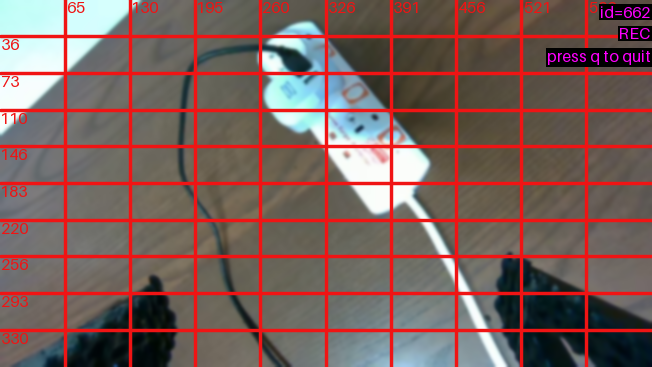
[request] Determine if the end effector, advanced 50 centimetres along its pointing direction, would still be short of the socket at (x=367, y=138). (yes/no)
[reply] No
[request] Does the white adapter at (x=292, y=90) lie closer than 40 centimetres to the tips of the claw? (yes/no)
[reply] Yes
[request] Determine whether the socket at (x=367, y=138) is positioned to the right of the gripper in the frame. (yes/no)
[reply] Yes
